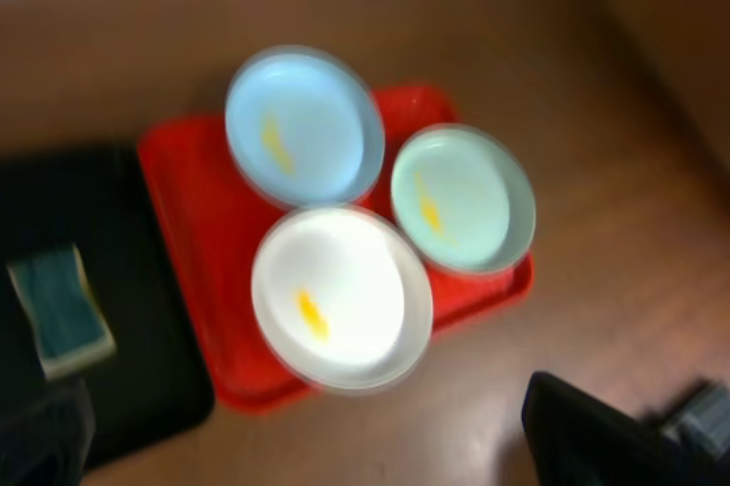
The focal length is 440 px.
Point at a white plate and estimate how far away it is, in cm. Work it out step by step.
Location: (341, 297)
Edges: (342, 207), (342, 393)
Apparent size = 393 − 207 = 186 px
Actual size ≈ 19.2 cm
Depth = focal length × actual size / apparent size = 440 × 19.2 / 186 = 45.4 cm
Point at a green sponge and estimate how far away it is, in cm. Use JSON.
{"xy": [60, 311], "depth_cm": 35.3}
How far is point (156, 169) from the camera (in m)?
0.446
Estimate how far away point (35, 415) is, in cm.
7.6
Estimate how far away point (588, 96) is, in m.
0.729
